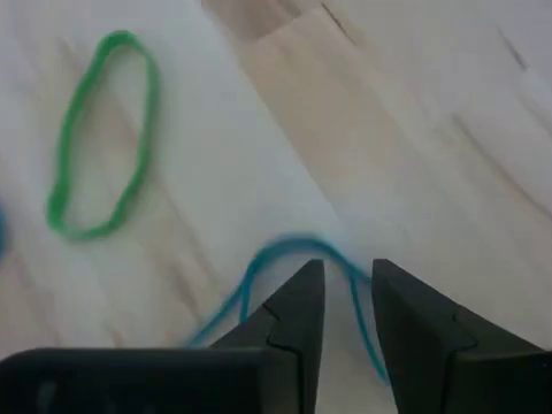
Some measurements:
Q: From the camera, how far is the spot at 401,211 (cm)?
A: 11.9 centimetres.
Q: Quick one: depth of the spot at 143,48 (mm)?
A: 143 millimetres.
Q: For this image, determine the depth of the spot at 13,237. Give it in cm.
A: 13.4 centimetres.
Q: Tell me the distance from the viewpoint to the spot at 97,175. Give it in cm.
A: 13.5 centimetres.
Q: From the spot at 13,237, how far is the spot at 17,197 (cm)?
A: 1.4 centimetres.
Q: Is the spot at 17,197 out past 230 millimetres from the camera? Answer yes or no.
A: No.
